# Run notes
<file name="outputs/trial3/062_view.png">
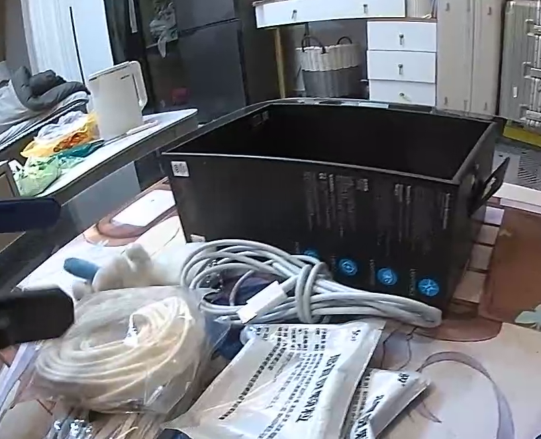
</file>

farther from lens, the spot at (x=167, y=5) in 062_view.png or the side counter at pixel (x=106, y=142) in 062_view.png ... The spot at (x=167, y=5) in 062_view.png.
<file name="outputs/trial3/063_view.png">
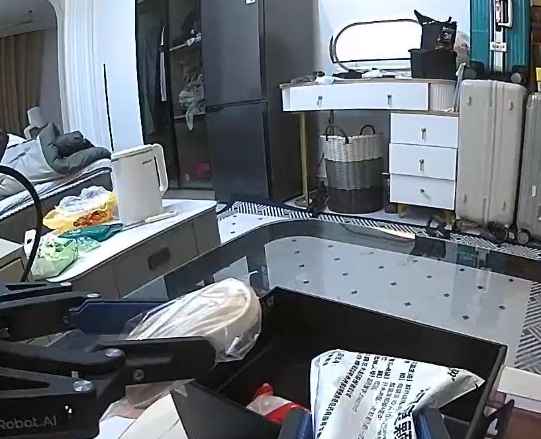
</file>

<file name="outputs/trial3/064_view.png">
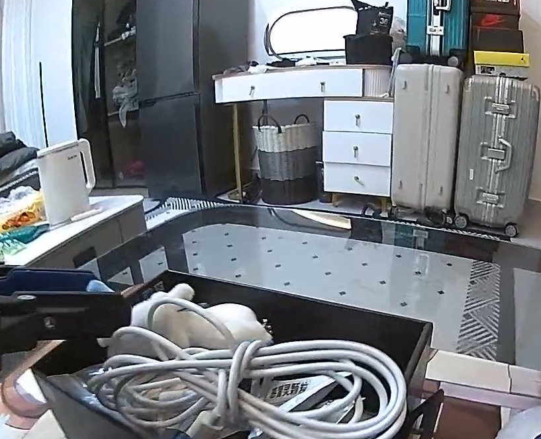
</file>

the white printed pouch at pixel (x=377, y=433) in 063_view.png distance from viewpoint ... 0.10 metres.
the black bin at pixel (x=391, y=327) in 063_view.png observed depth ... 0.25 metres.
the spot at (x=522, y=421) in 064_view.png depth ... 0.19 metres.
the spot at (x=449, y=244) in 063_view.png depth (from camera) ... 0.56 metres.
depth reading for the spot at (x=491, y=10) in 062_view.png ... 1.45 metres.
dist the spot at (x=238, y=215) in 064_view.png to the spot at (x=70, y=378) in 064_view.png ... 0.50 metres.
